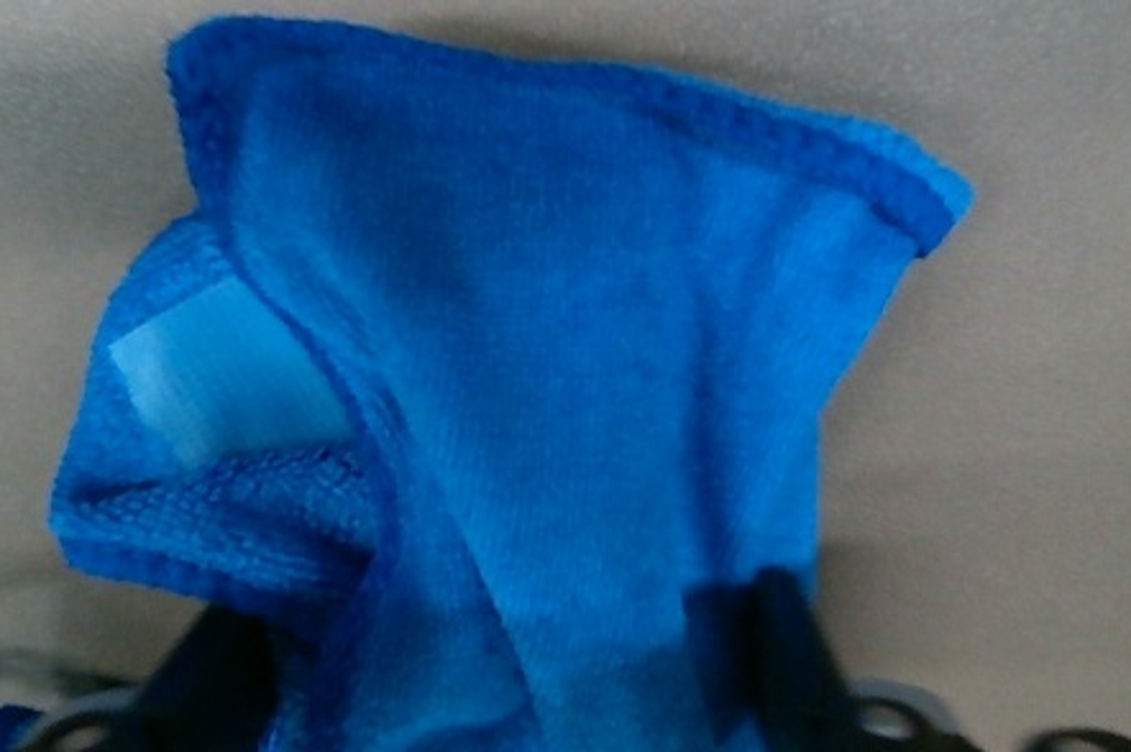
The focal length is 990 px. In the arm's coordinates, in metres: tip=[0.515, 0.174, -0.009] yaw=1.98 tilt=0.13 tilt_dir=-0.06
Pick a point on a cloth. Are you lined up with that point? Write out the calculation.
Cloth: pixel (482, 354)
Spot straight below the gripper: (511, 609)
Error right in the image ≈ 0.002 m
Error up in the image ≈ 0.056 m
Image right, in the arm's axes = (cos(yaw), sin(yaw)) = (cos(1.98), sin(1.98)) = (-0.398, 0.917)
Image up, in the arm's axes = (-sin(yaw), cos(yaw)) = (-0.917, -0.398)
Move = error right × image right + error up × image up = 0.002 × (-0.398, 0.917) + 0.056 × (-0.917, -0.398) = (-0.052, -0.020) m
New position = tip + move = (0.515, 0.174) + (-0.052, -0.020) = (0.463, 0.154) m
Length of the move = √((-0.052)² + (-0.020)²) = 0.056 m
Lined up (within 0.02 m)? 0.056 ≥ 0.02, so no
